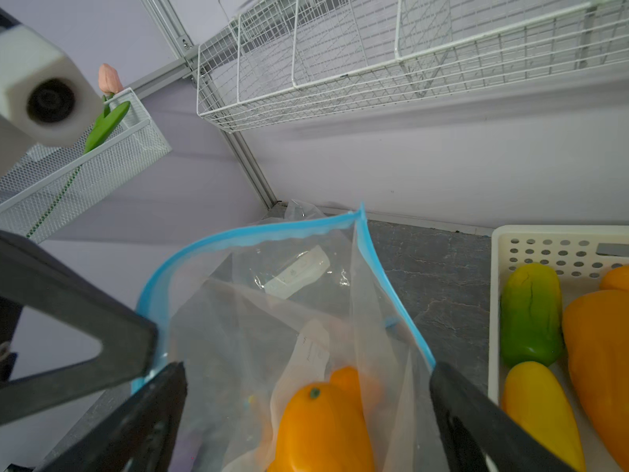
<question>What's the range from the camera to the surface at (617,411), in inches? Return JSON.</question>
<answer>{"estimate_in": 8.7}</answer>
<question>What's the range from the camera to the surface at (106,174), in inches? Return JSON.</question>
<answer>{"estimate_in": 15.7}</answer>
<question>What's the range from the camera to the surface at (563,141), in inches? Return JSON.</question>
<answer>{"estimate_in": 12.8}</answer>
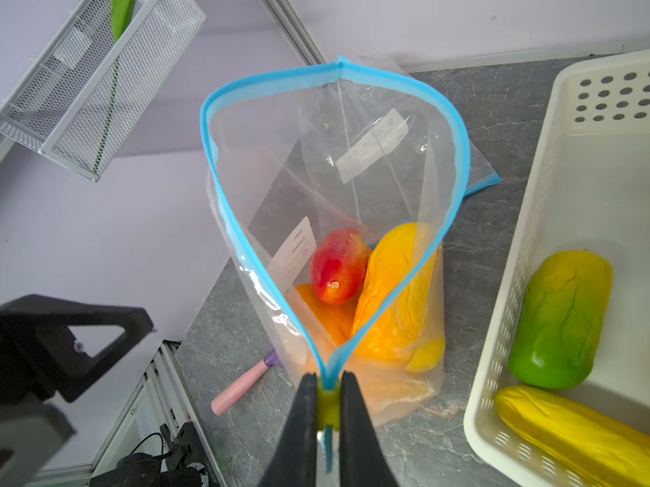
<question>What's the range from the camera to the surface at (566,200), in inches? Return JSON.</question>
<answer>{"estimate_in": 11.5}</answer>
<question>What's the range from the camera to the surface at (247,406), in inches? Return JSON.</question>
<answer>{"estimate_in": 17.1}</answer>
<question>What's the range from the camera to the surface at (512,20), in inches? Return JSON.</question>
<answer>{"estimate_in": 15.4}</answer>
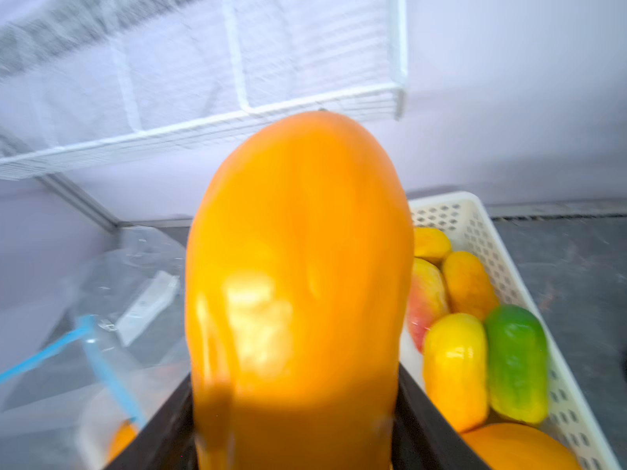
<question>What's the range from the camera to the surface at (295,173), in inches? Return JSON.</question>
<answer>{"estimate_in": 2.6}</answer>
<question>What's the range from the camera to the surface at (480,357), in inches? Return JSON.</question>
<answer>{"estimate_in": 10.5}</answer>
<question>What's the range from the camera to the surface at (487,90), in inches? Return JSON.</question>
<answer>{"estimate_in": 12.1}</answer>
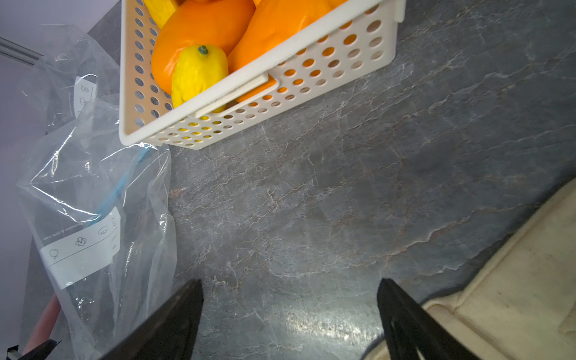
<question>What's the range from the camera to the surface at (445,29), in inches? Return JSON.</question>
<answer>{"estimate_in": 6.0}</answer>
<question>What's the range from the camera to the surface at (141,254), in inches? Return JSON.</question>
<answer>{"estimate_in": 11.6}</answer>
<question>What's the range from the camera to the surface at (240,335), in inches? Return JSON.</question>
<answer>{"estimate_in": 8.2}</answer>
